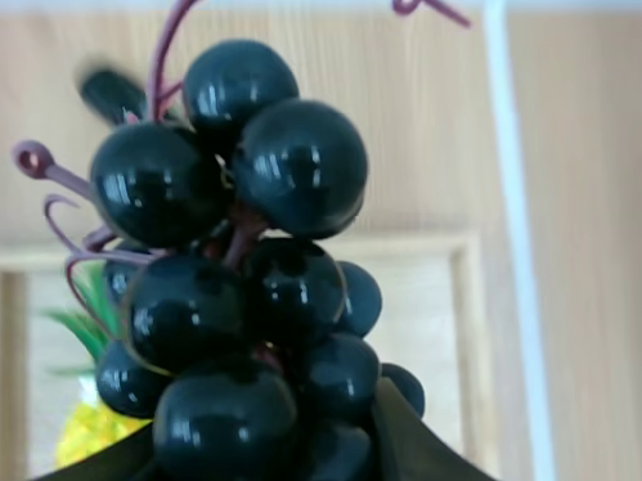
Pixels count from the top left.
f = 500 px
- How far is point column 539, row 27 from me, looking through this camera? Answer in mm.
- Its depth is about 319 mm.
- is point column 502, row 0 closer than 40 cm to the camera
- yes
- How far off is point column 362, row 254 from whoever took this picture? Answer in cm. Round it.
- 27 cm from the camera.
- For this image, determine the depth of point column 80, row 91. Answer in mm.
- Looks like 286 mm.
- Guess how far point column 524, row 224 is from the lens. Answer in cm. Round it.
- 30 cm.
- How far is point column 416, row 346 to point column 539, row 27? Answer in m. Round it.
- Just about 0.22 m.
